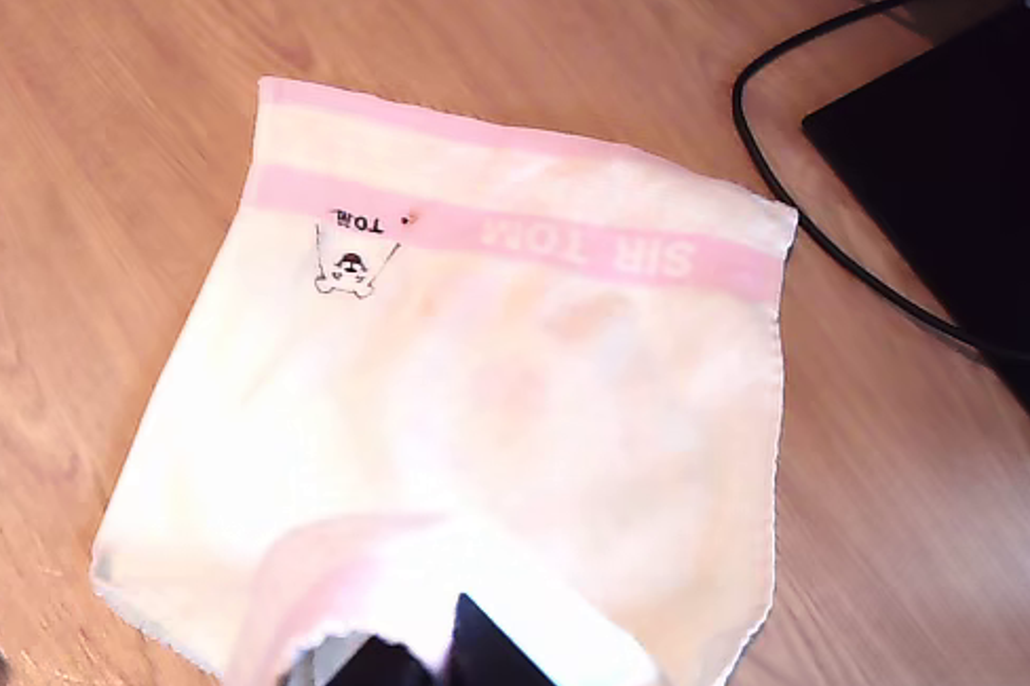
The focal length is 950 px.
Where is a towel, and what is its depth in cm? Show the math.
Position in the image: (473, 366)
Edges: (149, 406), (772, 528)
Apparent size = sqrt((772 - 149)**2 + (528 - 406)**2) = 635 px
True size ~ 23.7 cm
Distance = focal length * true size / apparent size = 950 * 23.7 / 635 = 35.5 cm
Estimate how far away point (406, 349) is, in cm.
37.0
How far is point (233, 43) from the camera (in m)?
0.405
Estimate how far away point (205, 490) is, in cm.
34.5
